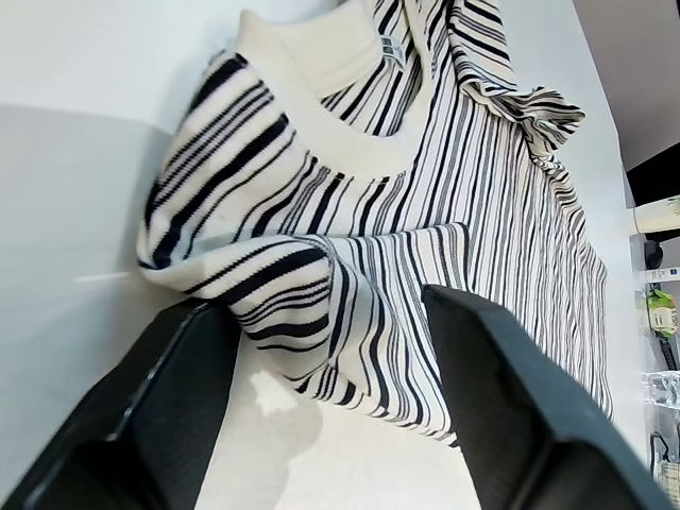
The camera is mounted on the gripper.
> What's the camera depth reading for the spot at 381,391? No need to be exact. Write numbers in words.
Twelve centimetres
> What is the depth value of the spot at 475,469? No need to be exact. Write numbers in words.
Seven centimetres
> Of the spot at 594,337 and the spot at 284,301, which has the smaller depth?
The spot at 284,301
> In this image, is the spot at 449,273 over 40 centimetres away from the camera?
No
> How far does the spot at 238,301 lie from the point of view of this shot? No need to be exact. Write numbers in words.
Eight centimetres
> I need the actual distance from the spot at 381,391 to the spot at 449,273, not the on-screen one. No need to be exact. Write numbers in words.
Eight centimetres
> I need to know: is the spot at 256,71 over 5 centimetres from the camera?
Yes
